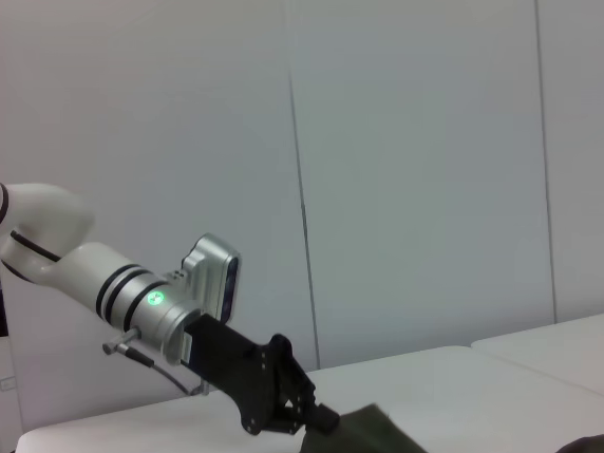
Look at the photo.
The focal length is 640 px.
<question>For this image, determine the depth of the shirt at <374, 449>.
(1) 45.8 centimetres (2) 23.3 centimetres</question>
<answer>(1)</answer>
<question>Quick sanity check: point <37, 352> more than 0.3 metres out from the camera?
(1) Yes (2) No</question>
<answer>(1)</answer>
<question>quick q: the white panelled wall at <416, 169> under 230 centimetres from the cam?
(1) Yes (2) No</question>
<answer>(1)</answer>
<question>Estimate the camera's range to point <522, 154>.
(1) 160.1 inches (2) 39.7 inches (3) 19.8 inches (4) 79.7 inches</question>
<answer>(2)</answer>
